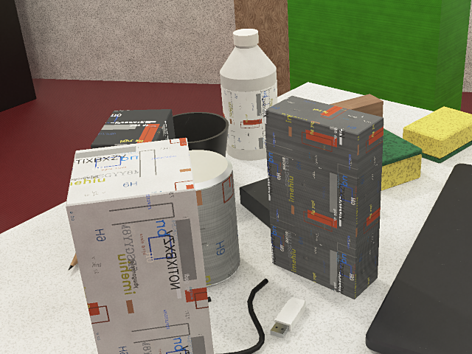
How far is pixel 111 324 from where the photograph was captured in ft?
1.349

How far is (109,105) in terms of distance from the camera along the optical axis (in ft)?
11.894

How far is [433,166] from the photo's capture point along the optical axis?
793mm

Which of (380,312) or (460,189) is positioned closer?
(380,312)

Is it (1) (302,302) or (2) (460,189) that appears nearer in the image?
(1) (302,302)

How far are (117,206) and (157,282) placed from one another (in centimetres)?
5.8

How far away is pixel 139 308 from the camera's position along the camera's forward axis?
1.339 feet

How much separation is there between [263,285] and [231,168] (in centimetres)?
11.3

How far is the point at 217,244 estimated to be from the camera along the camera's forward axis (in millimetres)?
595

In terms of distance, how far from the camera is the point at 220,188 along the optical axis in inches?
22.60

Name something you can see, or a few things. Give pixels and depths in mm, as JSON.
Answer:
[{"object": "bottle", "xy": [247, 96], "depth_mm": 798}, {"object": "box", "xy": [324, 192], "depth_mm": 558}]

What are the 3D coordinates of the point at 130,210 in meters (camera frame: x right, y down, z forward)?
(-0.060, 0.019, 0.376)

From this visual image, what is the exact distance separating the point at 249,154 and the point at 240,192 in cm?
11.0

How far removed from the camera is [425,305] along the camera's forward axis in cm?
55.5

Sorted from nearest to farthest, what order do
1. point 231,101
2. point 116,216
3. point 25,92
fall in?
point 116,216, point 231,101, point 25,92

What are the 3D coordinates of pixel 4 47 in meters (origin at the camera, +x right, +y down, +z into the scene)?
(-1.238, -0.693, 3.564)

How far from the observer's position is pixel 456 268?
1.956 ft

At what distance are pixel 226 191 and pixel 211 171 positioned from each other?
0.022 m
